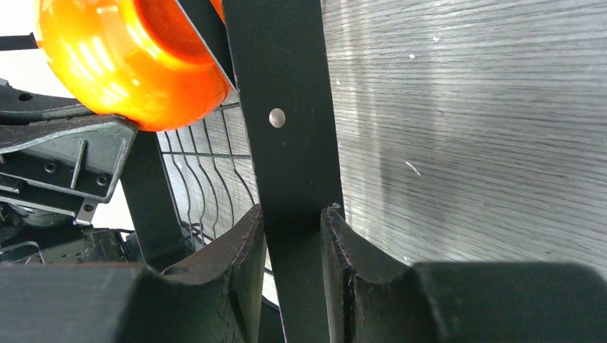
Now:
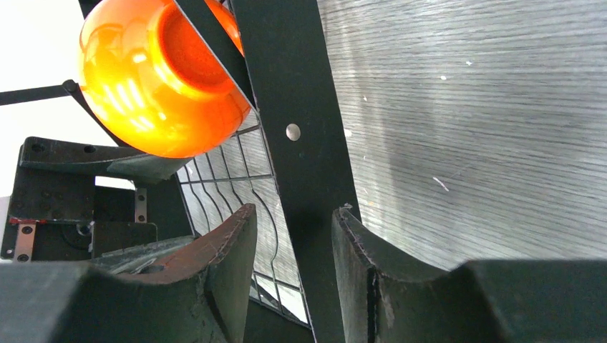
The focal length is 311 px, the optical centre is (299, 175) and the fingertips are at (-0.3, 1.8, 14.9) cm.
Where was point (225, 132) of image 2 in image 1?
[207, 107]
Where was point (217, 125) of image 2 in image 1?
[198, 98]
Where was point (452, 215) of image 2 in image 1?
[438, 206]
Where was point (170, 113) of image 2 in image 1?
[145, 80]
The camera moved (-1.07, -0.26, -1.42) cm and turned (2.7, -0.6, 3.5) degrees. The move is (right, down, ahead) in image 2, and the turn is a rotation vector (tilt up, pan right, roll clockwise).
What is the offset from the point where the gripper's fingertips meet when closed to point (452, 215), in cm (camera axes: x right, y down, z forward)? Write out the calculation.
In image 1: (438, 206)
Lens distortion: small
Corrected for the turn = (438, 206) rotated by (-2.7, 0.6, -3.5) degrees = (445, 212)
Disparity in x = 445 − 452 = -7 px, too small to triangulate
Depth ≈ 15.3 cm
Right of the camera = (x − centre x) × depth ÷ focal length = (452 − 299) × 15.3 ÷ 311 = 7.5 cm
Down from the camera = (y − centre y) × depth ÷ focal length = (215 − 175) × 15.3 ÷ 311 = 2.0 cm
Offset = (right, down, depth) − fingertips = (7.5, 2.0, 15.3) − (-0.3, 1.8, 14.9) = (7.8, 0.2, 0.4) cm
Between the fingers? no
